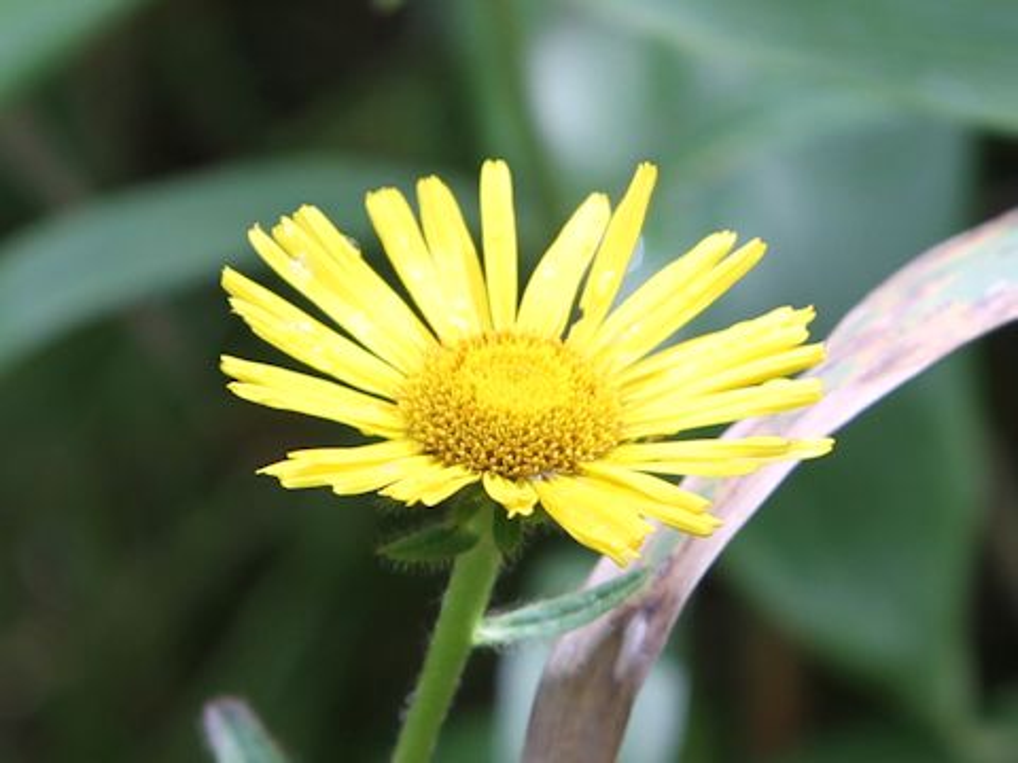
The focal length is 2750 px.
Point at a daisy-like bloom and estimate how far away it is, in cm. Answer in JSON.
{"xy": [520, 361], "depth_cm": 16.5}
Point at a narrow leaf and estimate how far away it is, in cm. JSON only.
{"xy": [558, 611], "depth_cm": 15.2}
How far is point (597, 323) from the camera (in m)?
0.168
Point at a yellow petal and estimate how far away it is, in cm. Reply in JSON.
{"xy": [720, 407], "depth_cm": 15.4}
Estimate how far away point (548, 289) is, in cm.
17.5
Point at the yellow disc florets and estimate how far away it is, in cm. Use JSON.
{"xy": [510, 407], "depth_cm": 16.0}
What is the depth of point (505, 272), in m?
0.172
